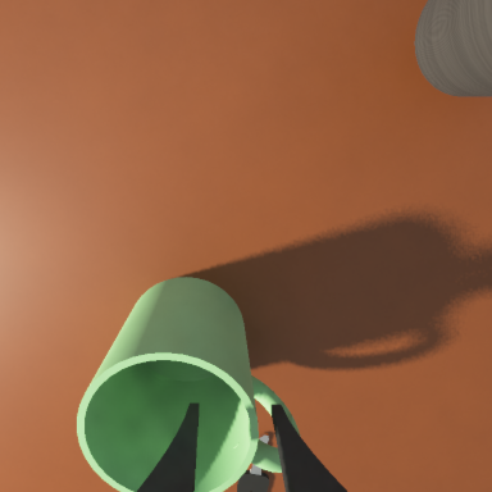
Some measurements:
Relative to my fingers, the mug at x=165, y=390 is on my left.
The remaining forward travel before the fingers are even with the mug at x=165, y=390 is 4.8 cm.
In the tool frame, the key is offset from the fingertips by 1.8 cm to the right, 10.6 cm down and 6.0 cm forward.
